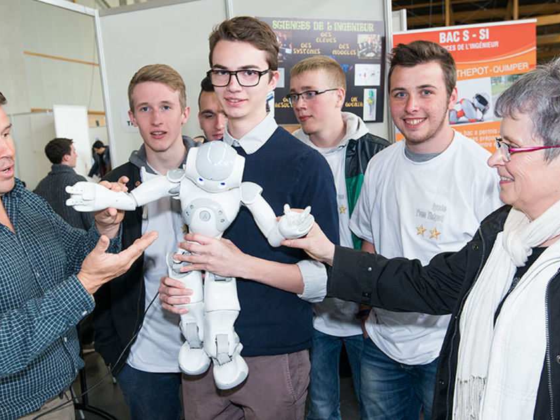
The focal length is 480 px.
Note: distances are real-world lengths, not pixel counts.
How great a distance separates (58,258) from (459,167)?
59.8 inches

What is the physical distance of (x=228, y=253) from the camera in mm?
1448

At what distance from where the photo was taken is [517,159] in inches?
49.5

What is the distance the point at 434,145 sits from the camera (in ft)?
6.42

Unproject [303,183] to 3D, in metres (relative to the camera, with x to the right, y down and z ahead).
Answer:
(0.07, -0.08, 1.52)

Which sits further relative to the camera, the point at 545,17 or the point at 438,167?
the point at 545,17

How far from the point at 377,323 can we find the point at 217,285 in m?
0.86

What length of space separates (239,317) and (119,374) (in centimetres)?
71

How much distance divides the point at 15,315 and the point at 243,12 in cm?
269

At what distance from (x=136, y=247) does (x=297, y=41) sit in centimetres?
237

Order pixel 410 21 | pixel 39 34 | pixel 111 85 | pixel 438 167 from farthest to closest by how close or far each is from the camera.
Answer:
pixel 410 21 > pixel 39 34 > pixel 111 85 > pixel 438 167

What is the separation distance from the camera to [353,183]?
94.5 inches

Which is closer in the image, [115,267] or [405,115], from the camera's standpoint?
[115,267]

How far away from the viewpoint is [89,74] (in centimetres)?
1064

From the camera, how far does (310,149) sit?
1537mm

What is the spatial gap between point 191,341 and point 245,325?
0.19 metres

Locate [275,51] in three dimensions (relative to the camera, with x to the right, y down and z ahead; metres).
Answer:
(-0.02, -0.52, 1.59)

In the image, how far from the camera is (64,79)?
10049 mm

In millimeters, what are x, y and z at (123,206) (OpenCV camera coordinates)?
(-506, -12, 1532)

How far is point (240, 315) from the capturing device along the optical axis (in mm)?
1554

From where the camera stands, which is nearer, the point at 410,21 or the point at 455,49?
the point at 455,49

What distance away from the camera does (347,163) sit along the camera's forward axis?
2.43 meters

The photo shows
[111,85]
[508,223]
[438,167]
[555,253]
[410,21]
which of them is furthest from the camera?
[410,21]
